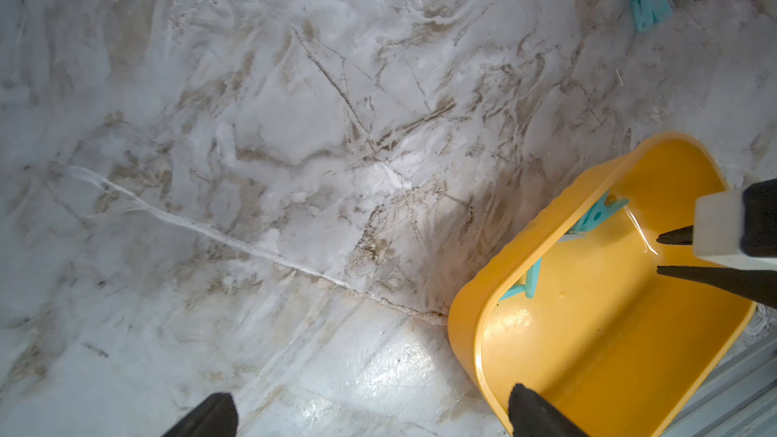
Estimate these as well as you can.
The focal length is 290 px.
Horizontally, the teal clothespin at (649,4) is offset from the gripper to the right.
In the eye-in-hand camera, the up/down gap between the gripper's aim and the teal clothespin at (649,4) is 155 millimeters up.
The approach-axis offset between the TCP and the teal clothespin at (649,4) is 286 millimeters.
